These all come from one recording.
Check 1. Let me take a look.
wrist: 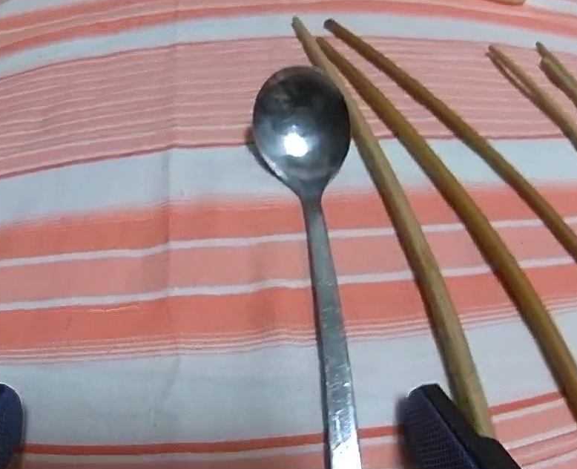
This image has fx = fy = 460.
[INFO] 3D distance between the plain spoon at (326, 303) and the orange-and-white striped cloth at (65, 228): 9.0 cm
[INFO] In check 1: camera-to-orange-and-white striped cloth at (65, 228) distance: 14.3 cm
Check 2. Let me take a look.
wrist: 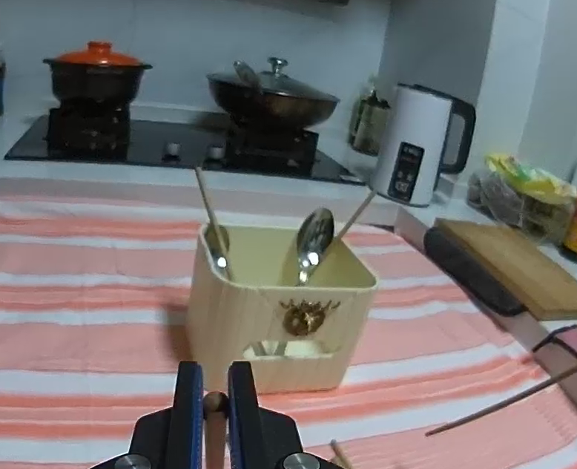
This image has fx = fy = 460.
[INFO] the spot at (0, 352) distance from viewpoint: 37.6 cm
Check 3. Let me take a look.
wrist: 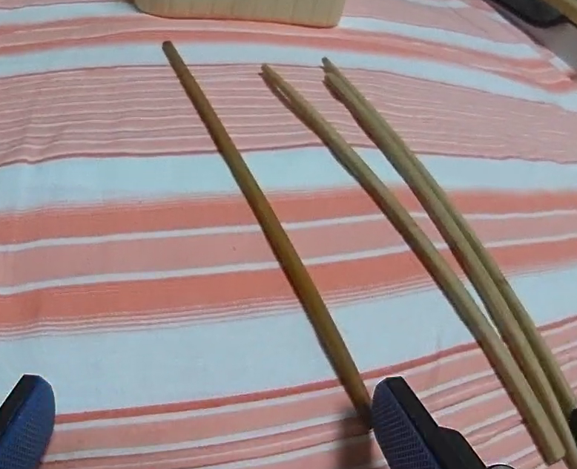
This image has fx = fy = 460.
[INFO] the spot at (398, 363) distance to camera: 14.2 cm
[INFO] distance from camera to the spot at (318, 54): 28.4 cm
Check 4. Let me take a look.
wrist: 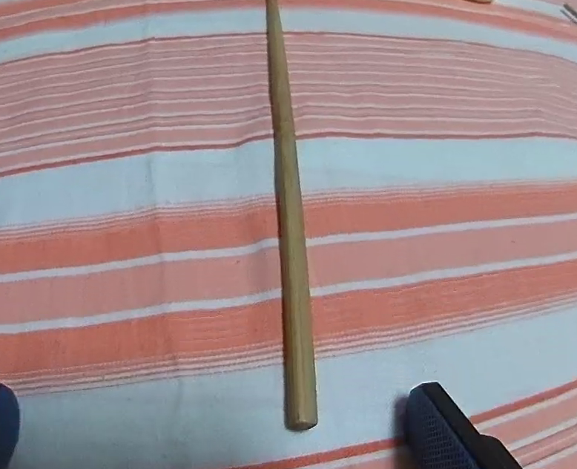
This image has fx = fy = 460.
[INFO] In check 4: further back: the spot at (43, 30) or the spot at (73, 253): the spot at (43, 30)
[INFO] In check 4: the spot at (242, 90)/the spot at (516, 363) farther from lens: the spot at (242, 90)
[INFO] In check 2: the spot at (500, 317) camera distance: 64.8 cm
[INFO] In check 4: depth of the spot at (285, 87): 18.5 cm
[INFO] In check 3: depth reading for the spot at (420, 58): 32.7 cm
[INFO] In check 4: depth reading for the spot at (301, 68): 19.7 cm
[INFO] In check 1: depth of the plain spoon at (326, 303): 12.9 cm
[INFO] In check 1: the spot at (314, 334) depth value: 12.5 cm
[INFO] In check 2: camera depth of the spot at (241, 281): 50.5 cm
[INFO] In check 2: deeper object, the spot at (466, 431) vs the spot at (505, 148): the spot at (505, 148)
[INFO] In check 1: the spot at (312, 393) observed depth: 11.5 cm
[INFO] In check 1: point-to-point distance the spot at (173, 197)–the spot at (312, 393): 8.0 cm
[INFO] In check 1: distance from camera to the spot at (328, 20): 22.9 cm
